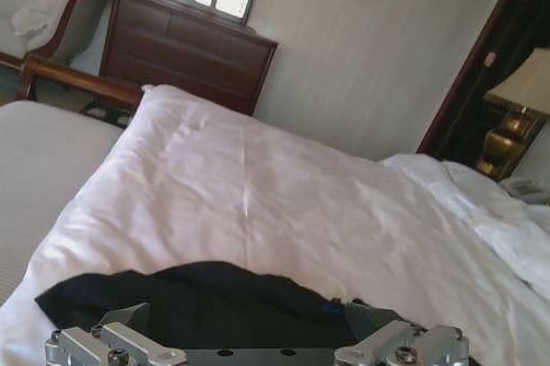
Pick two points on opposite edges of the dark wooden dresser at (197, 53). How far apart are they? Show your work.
True size: about 113.8 cm
Opposite edges: (108, 32), (267, 70)
Apparent size = sqrt((267 - 108)^2 + (70 - 32)^2) = 163 px
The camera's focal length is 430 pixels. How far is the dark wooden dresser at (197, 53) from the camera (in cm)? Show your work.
Distance from the camera = focal length * true size / apparent size = 430 * 113.8 / 163 = 300.2 cm
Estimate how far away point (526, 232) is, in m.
1.233
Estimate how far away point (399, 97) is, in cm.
365.8
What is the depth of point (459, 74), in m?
3.517
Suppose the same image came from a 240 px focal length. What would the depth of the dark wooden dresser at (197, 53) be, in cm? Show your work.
Distance from the camera = focal length * true size / apparent size = 240 * 113.8 / 163 = 167.6 cm
